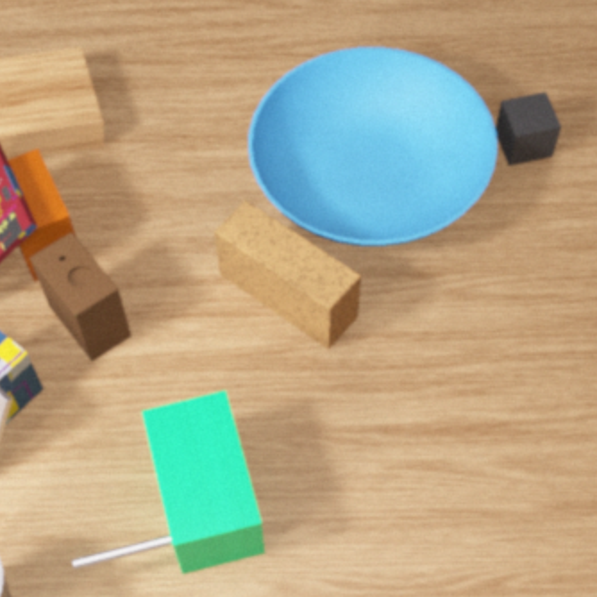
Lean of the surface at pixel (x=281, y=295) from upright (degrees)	0°
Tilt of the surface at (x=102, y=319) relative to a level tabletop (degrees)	90°
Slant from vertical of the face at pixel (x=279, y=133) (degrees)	46°
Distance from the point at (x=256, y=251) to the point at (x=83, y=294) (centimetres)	13 centimeters
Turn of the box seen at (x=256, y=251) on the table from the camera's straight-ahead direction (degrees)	50°
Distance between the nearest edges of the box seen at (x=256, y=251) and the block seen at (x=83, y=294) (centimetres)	8 centimeters
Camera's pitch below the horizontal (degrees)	58°
